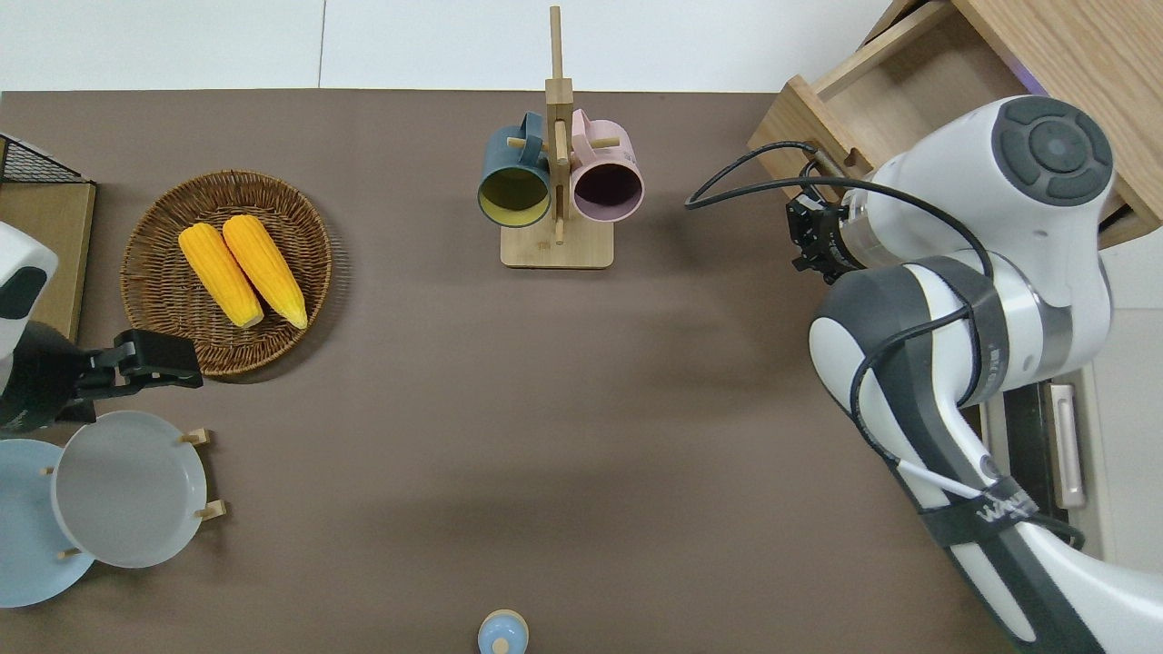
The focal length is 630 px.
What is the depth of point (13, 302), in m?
0.344
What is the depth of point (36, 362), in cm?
37.7
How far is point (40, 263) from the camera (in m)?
0.350
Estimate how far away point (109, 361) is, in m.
0.426
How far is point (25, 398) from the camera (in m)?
0.373
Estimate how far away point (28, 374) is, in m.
0.371
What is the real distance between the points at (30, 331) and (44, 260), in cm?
6.1
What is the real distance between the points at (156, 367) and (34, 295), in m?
0.097
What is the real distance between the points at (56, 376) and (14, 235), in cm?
9.3
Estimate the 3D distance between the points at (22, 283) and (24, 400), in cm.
7.6
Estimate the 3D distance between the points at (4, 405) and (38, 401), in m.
0.021
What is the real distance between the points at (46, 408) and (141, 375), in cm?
7.2
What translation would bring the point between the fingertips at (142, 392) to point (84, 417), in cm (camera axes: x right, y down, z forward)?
-3.8, 1.8, -1.3
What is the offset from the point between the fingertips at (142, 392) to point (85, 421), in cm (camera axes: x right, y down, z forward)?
-3.6, 2.1, -1.3
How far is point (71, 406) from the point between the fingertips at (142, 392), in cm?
4.7
